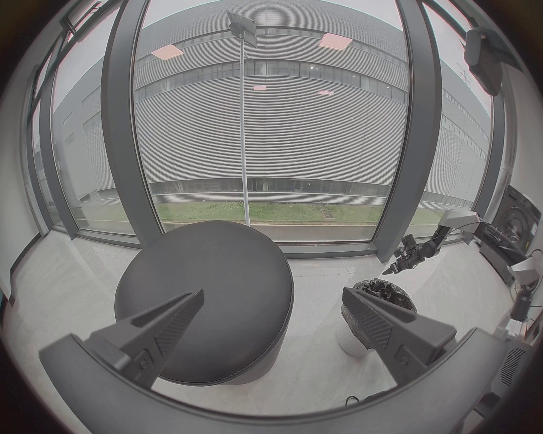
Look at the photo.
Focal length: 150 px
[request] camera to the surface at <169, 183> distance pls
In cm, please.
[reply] 66.2 cm, roughly.
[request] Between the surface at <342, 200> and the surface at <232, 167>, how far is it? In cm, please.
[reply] I'd say 58.2 cm.
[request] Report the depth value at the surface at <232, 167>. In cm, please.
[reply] Approximately 63.9 cm.
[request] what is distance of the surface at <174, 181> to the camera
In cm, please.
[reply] Roughly 65.8 cm from the viewpoint.
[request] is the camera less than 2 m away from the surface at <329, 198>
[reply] yes
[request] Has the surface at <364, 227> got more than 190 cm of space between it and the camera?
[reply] no
